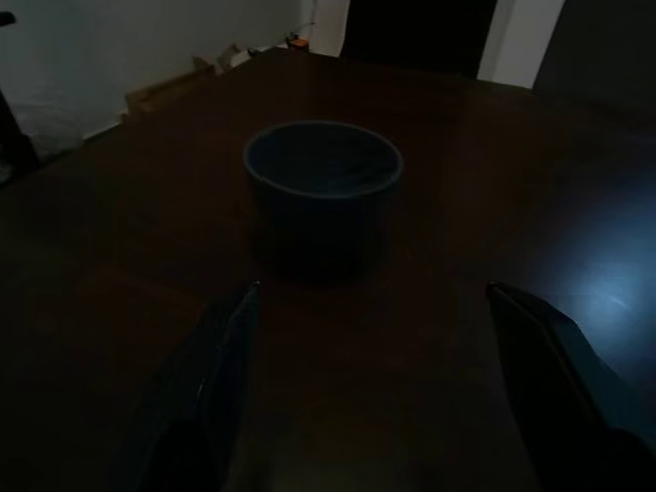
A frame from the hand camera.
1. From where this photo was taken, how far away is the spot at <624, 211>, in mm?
About 321 mm.
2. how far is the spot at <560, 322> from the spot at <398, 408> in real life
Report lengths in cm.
About 11.6 cm.
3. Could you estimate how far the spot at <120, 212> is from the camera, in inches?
About 11.2 in.
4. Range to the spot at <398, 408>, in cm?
About 18.1 cm.
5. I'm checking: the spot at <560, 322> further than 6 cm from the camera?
Yes.
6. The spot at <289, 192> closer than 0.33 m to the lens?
Yes.
